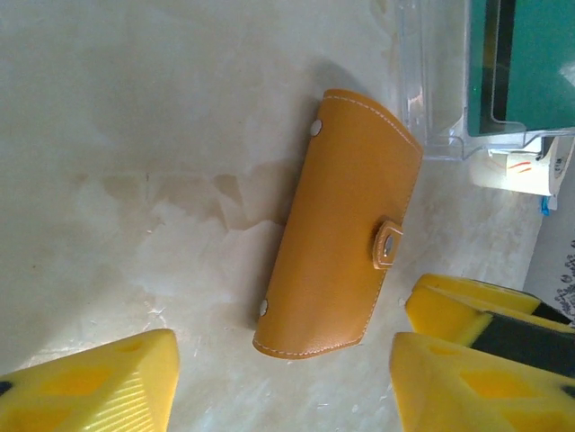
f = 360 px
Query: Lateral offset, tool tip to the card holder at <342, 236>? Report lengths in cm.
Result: 2.3 right
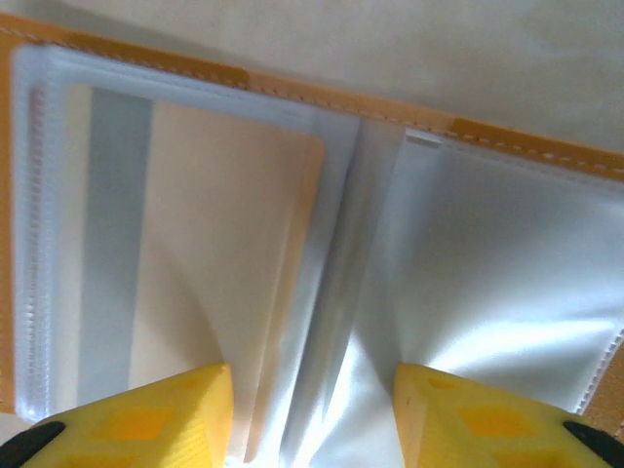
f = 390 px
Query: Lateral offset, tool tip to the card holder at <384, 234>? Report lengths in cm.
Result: 1.5 right
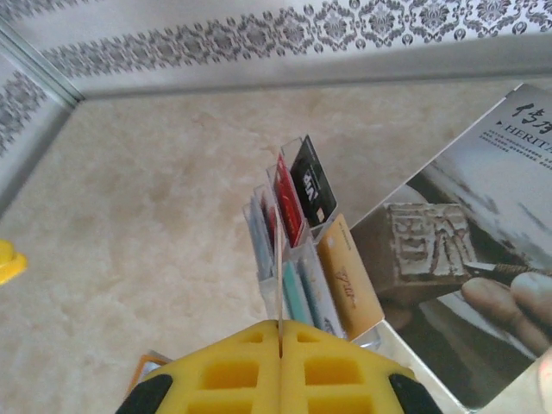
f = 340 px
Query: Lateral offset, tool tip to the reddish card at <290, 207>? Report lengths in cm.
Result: 1.4 right
